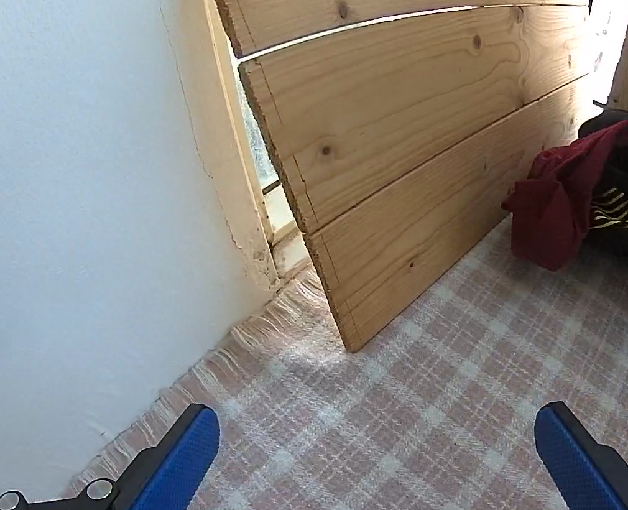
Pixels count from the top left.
<question>For the log: distance between the dark red garment at x=554, y=207 and the spot at x=387, y=300? Roughly is fine.</question>
<answer>125 millimeters.</answer>
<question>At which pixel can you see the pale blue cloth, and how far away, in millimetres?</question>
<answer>Can't see any pale blue cloth.</answer>
<question>At which pixel can you see a pink-and-white checked cloth, and how far away, in millimetres?</question>
<answer>x=445, y=431, 182 millimeters</answer>
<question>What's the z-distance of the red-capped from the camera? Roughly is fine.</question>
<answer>Not found.</answer>
<question>Please give distance of the spot at x=165, y=3 from the spot at x=314, y=20. Roughly is fine.</question>
<answer>65 millimeters.</answer>
